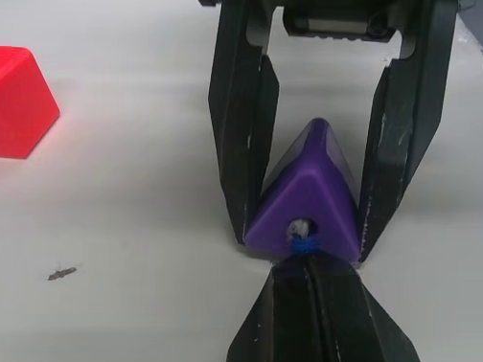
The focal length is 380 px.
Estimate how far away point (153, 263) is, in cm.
10.8
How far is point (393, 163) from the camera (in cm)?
9.4
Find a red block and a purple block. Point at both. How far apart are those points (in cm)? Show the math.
Red block: at (11, 107), depth ≈ 13.0 cm
Purple block: at (309, 189), depth ≈ 9.3 cm
Offset in the image plane ≈ 10.4 cm
Depth offset = 13.0 - 9.3 = 3.7 cm
Distance = sqrt(offset in the image plane^2 + depth offset^2) = sqrt(10.4^2 + 3.7^2) = 11.0 cm
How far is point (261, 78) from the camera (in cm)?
9.9
